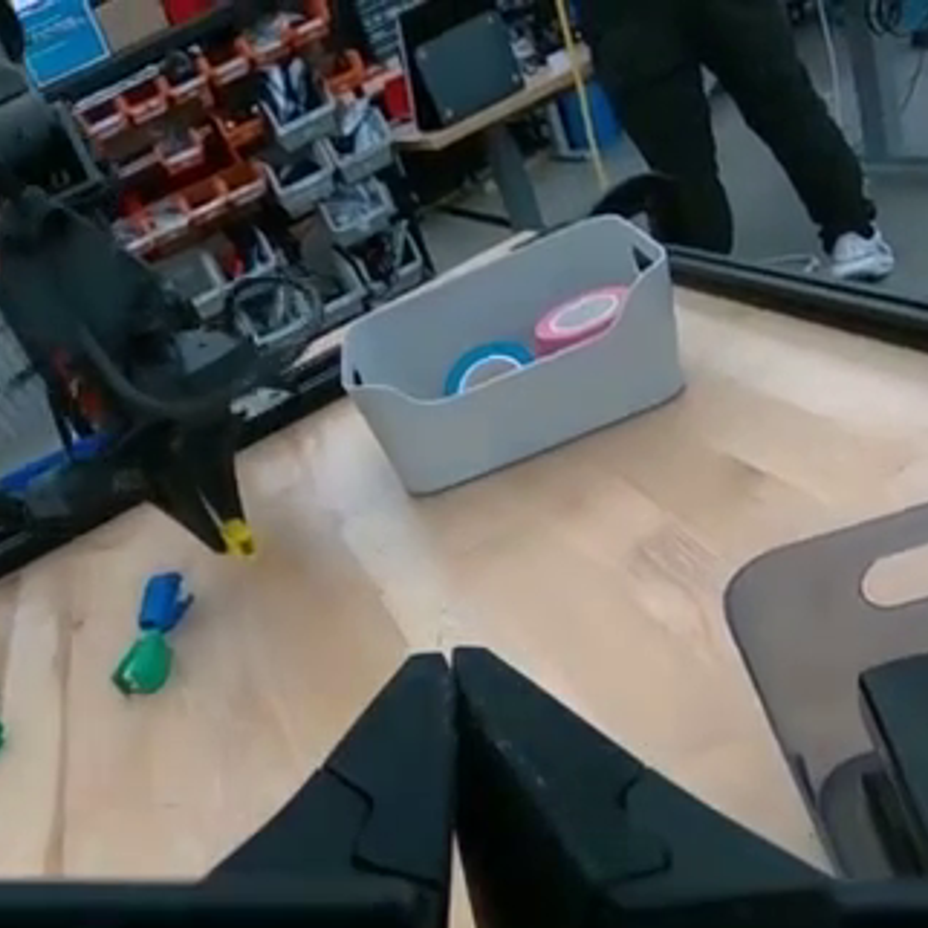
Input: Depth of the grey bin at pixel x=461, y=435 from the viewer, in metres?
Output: The depth is 0.541 metres.
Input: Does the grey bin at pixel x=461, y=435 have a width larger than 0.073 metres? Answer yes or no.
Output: yes
